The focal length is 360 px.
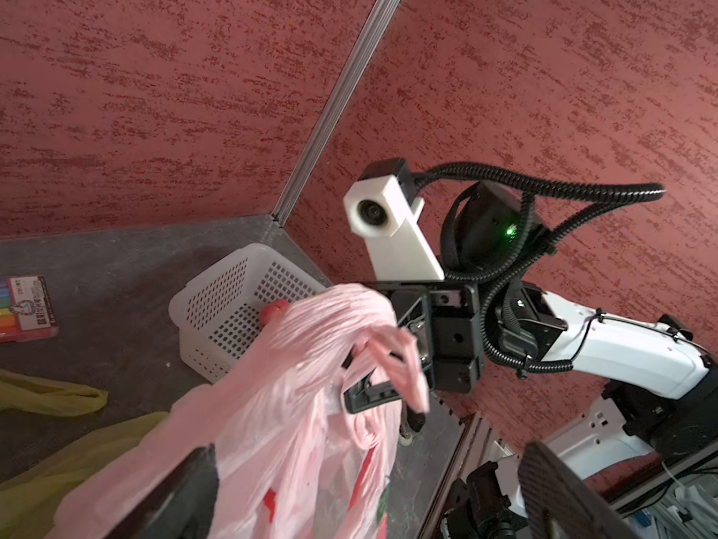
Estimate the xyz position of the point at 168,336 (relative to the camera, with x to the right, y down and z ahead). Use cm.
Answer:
(-29.9, 9.8, 58.1)

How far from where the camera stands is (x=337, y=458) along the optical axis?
0.195 m

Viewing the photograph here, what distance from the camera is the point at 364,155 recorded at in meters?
0.913

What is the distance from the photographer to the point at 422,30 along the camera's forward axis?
0.787 meters

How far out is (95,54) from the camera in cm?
47.9

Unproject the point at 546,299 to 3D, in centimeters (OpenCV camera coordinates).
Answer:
(17.7, 2.6, 33.6)

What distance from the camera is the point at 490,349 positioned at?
0.319 m

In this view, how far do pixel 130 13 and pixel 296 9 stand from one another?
0.291 metres

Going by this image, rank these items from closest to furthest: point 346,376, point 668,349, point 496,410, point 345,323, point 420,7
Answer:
point 345,323, point 346,376, point 668,349, point 420,7, point 496,410

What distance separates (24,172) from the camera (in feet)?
1.705

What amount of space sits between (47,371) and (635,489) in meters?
1.006

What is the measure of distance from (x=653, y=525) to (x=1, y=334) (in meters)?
1.427

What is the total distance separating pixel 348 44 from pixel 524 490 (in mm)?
911

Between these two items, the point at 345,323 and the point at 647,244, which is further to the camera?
the point at 647,244

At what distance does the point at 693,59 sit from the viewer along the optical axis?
57.6 cm

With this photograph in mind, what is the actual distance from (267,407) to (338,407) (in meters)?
0.059

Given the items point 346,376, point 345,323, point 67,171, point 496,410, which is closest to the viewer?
point 345,323

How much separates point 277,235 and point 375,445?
2.675ft

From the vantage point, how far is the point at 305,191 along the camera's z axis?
3.361 ft

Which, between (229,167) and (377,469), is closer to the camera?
(377,469)

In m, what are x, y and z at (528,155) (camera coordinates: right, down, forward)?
(0.349, -0.220, 0.726)

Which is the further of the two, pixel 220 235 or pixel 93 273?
pixel 220 235

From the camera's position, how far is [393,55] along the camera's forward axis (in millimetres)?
830
